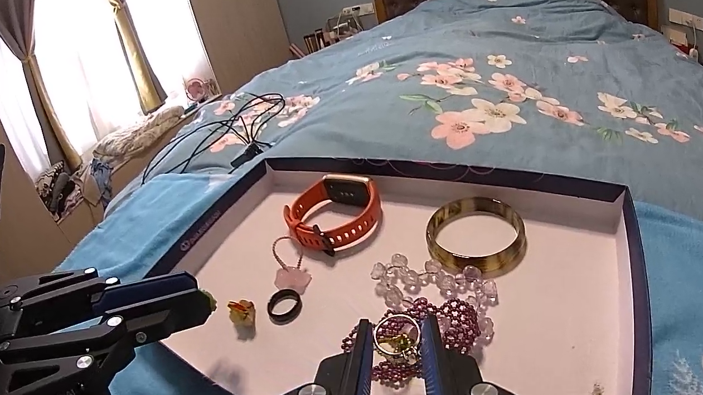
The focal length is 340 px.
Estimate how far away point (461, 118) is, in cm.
45.4
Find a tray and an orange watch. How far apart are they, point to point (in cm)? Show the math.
Tray: pixel (571, 318), depth ~ 15.7 cm
Orange watch: pixel (351, 190), depth ~ 24.6 cm
Difference across the image ~ 14.5 cm
Depth difference = 24.6 - 15.7 = 8.9 cm
Straight-line distance = sqrt(difference across the image**2 + depth difference**2) = sqrt(14.5**2 + 8.9**2) = 17.0 cm
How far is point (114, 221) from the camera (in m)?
0.355
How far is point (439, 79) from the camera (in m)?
0.564
